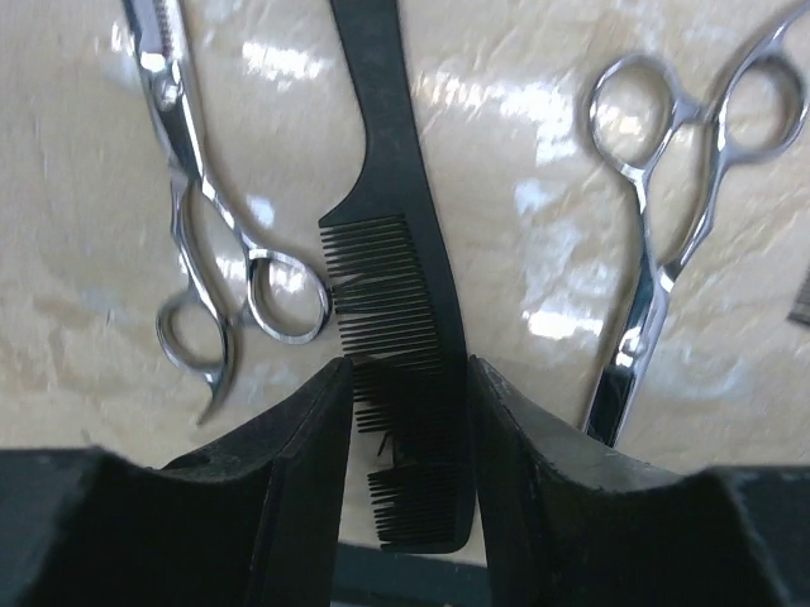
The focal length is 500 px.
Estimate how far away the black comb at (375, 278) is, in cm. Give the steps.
Physical span ≈ 3.5 cm
Edge pixels: (334, 286), (450, 264)
Apparent span = sqrt((450 - 334)^2 + (286 - 264)^2) = 118 px
Distance = focal length * physical span / apparent span = 500 * 3.5 / 118 = 14.8 cm
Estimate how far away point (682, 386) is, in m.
0.149
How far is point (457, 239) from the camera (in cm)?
14.2
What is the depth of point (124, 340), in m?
0.157
